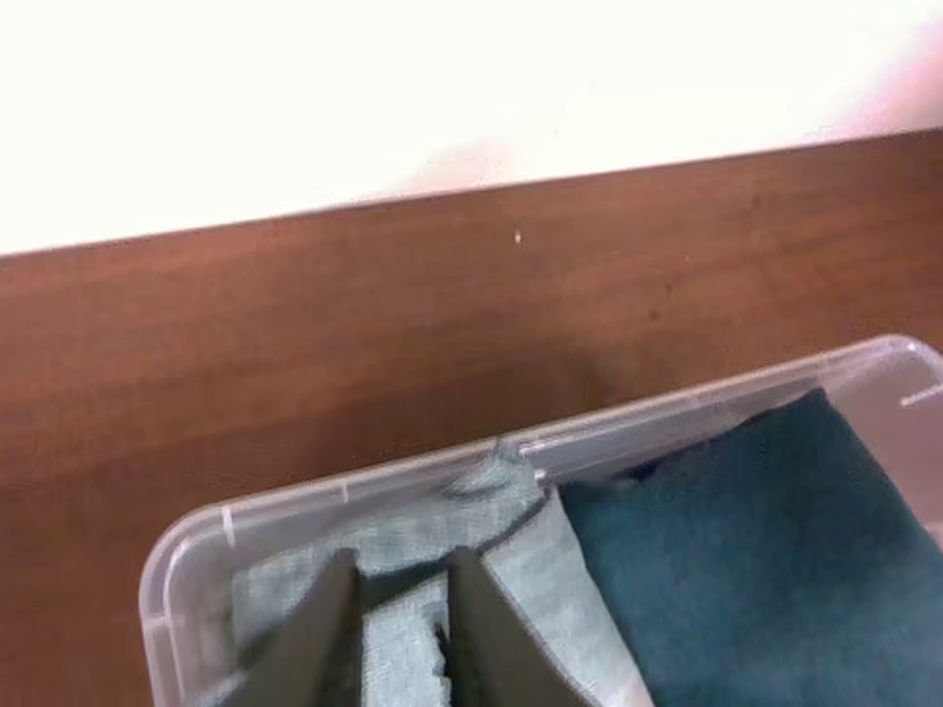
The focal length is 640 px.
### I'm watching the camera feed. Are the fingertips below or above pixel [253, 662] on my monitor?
Above

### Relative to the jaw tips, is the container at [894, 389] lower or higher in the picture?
Higher

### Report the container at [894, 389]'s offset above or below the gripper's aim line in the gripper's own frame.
Down 9.1 centimetres

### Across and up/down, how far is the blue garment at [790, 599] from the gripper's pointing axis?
Right 15.6 centimetres, down 13.1 centimetres

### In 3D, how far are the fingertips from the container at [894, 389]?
Around 35.2 centimetres

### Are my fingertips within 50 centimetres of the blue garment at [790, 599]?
Yes

